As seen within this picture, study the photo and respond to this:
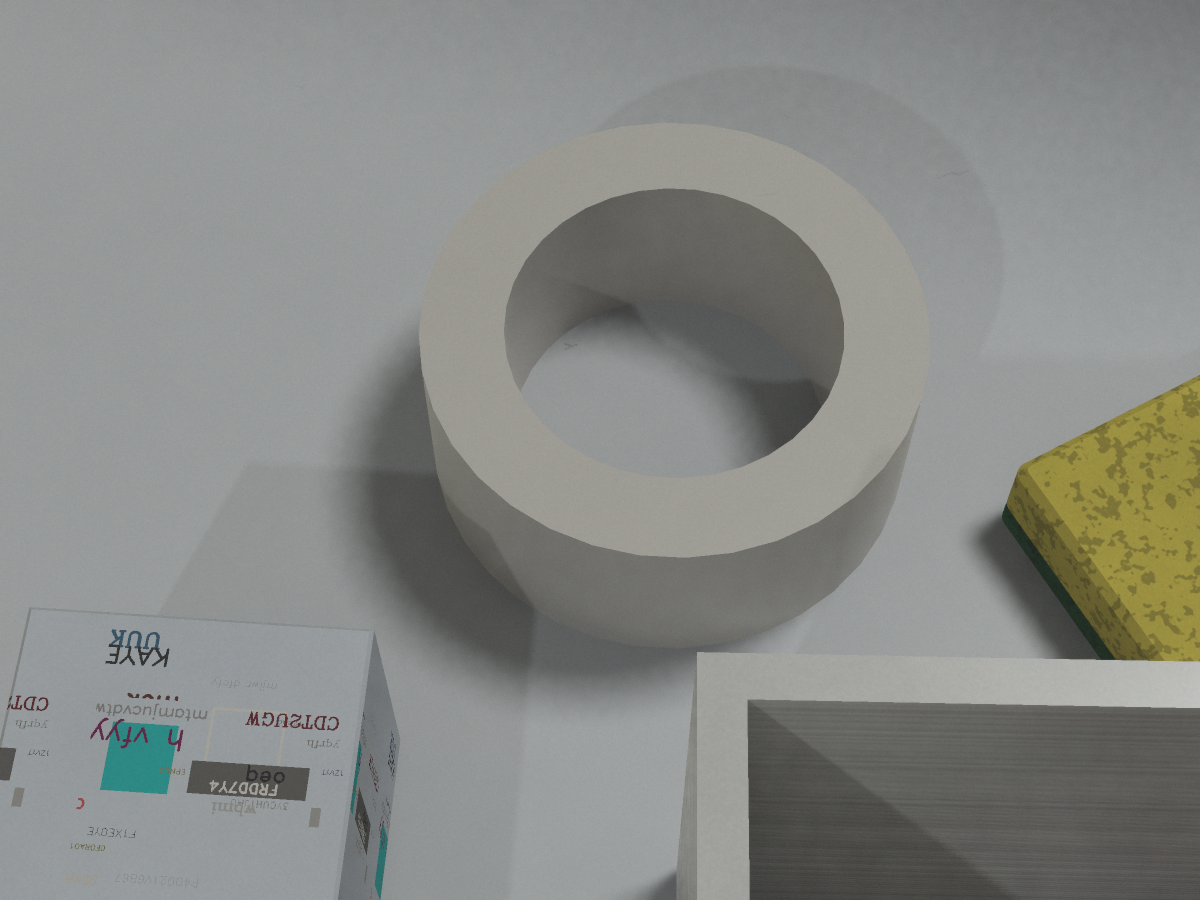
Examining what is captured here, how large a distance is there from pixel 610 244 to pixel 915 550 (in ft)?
0.336

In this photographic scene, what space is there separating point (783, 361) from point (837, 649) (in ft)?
0.255

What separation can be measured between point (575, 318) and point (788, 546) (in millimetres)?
102

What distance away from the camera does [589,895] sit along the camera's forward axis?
0.459 m

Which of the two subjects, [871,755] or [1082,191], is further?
[1082,191]

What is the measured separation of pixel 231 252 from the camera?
53.9cm

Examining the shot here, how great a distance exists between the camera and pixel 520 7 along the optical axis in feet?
1.896

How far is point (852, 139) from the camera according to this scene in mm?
556

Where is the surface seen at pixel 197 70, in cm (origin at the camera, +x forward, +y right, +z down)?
(56.8, -10.8, -10.2)

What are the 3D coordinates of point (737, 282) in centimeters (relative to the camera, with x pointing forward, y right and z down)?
(51.7, 3.4, -4.1)

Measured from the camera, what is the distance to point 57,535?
1.643ft

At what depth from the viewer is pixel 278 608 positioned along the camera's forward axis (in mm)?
492

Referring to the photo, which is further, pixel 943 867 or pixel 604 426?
pixel 604 426

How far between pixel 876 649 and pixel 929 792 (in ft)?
0.321

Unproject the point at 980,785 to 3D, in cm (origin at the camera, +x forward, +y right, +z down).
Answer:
(38.6, 6.9, 6.1)

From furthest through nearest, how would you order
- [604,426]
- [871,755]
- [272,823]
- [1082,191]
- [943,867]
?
[1082,191], [604,426], [943,867], [272,823], [871,755]

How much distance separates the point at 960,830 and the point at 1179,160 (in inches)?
8.78

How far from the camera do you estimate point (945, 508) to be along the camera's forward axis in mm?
504

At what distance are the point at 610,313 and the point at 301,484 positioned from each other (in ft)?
0.291

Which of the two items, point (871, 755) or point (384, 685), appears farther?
point (384, 685)

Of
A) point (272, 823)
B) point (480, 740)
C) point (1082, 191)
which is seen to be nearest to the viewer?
point (272, 823)

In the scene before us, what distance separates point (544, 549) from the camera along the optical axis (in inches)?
18.06

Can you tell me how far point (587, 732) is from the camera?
1.564 feet
